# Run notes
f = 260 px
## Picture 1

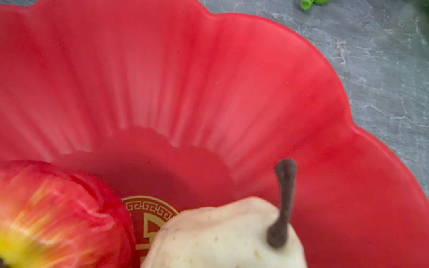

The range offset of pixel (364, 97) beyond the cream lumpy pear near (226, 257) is 5.1 inches.
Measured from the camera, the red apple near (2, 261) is 2.7 inches away.
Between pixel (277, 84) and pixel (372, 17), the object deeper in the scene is pixel (372, 17).
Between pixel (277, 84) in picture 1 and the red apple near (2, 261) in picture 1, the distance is 5.3 inches.
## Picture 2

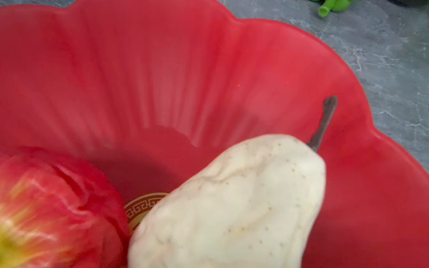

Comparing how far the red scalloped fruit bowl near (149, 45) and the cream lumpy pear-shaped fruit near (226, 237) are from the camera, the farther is the red scalloped fruit bowl.
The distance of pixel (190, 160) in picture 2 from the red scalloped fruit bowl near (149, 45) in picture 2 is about 2.6 inches.
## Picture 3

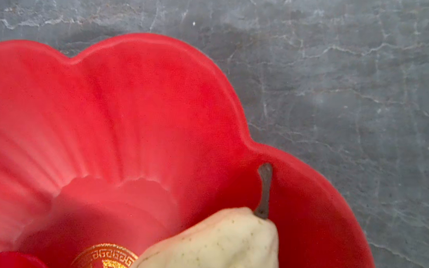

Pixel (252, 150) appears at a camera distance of 4.1 inches.
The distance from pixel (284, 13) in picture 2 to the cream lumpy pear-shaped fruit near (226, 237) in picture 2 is 7.8 inches.
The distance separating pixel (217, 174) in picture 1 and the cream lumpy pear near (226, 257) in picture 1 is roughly 3.4 inches.
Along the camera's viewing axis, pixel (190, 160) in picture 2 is 6.3 inches out.
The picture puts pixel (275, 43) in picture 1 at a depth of 5.6 inches.
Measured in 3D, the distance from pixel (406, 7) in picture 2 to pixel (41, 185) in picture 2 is 12.5 inches.
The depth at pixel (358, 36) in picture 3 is 6.0 inches.
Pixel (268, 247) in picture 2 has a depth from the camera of 3.2 inches.
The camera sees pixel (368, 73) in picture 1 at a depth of 8.3 inches.
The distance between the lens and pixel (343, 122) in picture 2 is 5.6 inches.
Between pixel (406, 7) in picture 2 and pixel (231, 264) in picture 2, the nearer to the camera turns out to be pixel (231, 264) in picture 2.
